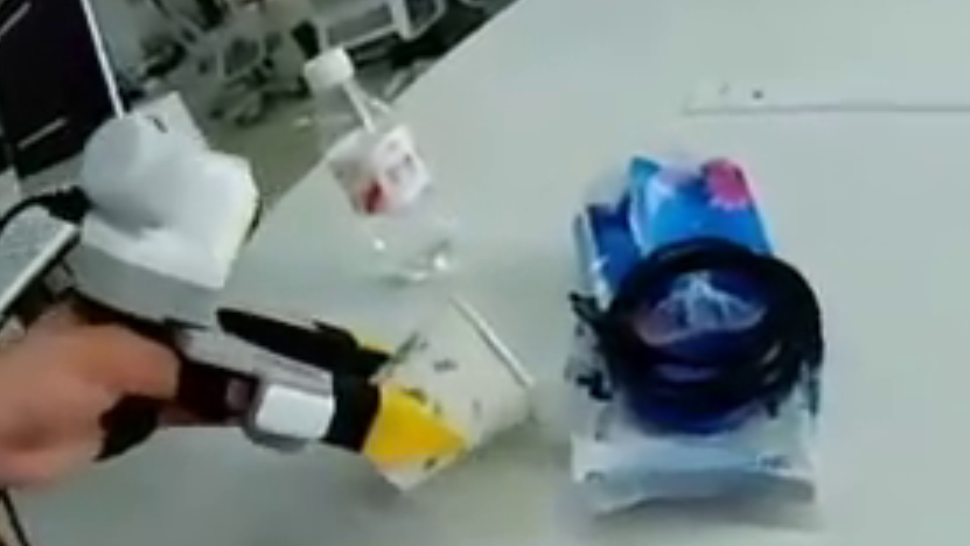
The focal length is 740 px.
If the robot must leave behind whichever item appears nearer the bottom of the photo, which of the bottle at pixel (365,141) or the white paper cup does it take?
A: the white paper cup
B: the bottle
B: the bottle
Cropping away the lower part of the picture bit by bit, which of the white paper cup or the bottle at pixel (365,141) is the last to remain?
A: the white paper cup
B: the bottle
B: the bottle
